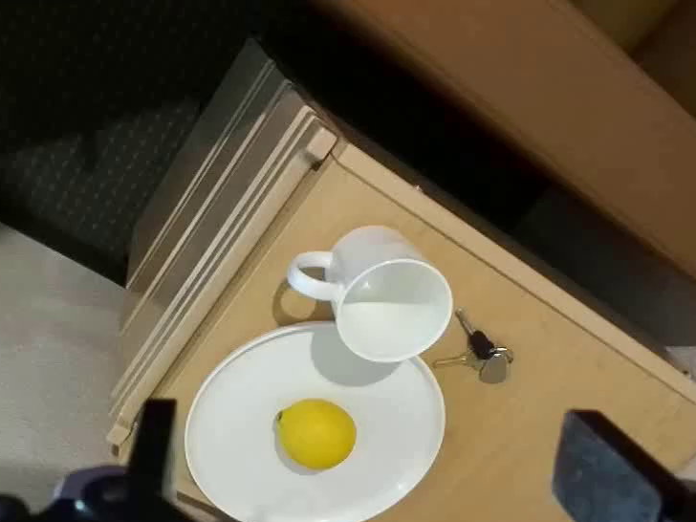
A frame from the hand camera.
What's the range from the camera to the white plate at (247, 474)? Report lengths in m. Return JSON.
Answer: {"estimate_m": 0.746}
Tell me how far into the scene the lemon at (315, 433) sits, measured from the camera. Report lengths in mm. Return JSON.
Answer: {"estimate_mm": 661}
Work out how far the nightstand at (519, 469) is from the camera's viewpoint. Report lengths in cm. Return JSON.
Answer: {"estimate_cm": 78.3}
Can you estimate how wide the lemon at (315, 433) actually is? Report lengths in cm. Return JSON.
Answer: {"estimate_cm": 7.6}
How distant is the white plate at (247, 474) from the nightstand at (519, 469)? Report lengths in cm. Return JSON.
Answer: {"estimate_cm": 30.6}
